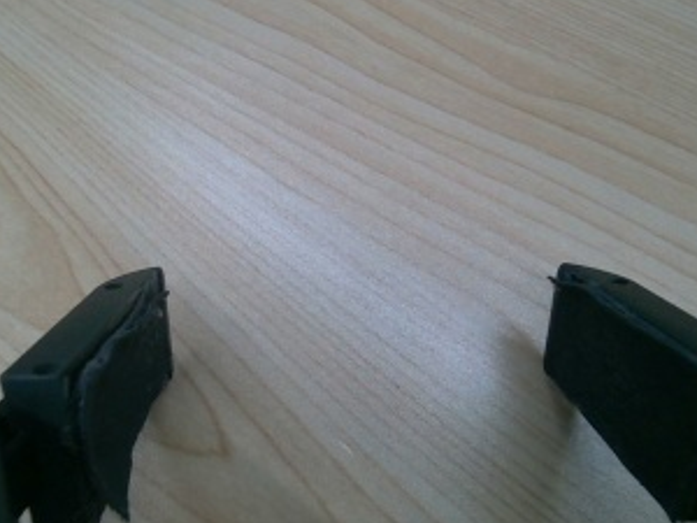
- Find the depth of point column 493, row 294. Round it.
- 11 centimeters
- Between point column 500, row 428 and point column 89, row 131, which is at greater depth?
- point column 89, row 131
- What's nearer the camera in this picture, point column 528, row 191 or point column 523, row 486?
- point column 523, row 486
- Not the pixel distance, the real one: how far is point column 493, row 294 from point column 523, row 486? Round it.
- 4 centimeters
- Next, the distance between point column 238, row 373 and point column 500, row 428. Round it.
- 5 centimeters
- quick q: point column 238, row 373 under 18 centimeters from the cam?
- yes
